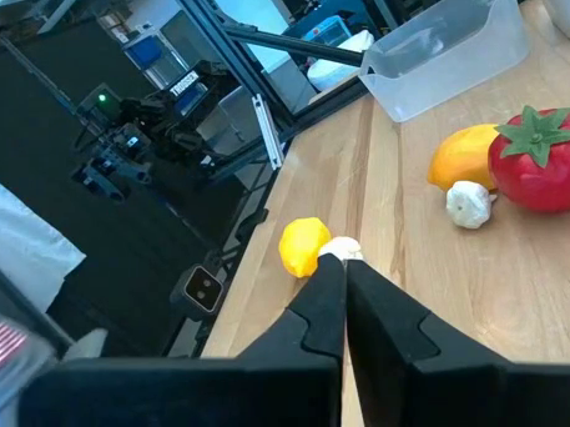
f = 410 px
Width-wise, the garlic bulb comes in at 3cm.
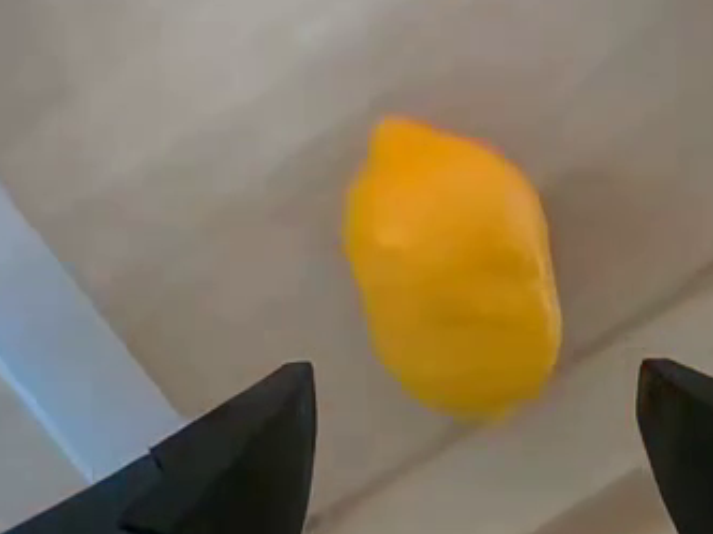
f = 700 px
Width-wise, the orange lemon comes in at 4cm.
